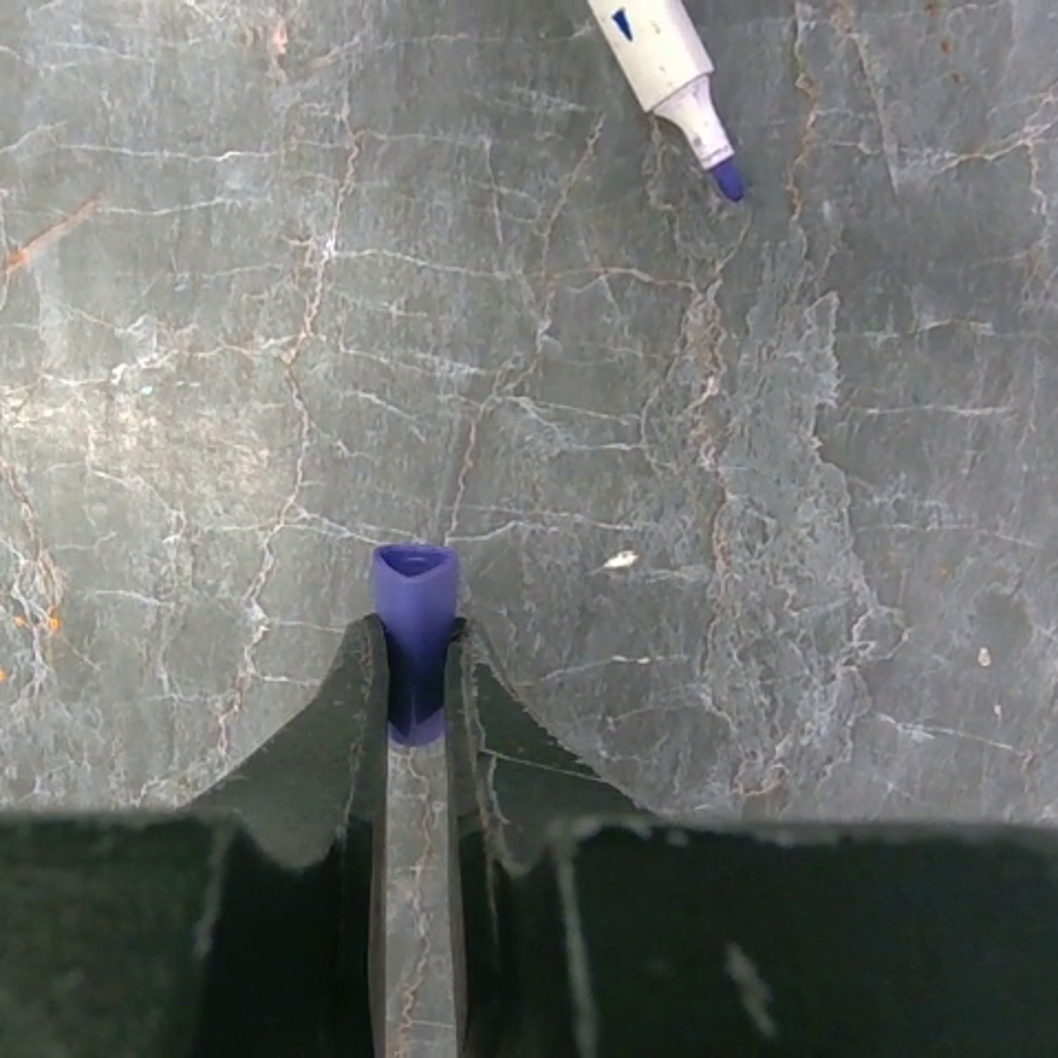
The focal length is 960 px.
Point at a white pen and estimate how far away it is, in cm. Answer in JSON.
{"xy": [666, 65], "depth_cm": 15.3}
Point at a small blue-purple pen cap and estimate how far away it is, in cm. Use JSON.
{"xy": [413, 567], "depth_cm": 14.0}
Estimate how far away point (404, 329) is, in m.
0.17
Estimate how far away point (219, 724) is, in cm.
18.3
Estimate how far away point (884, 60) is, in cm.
16.1
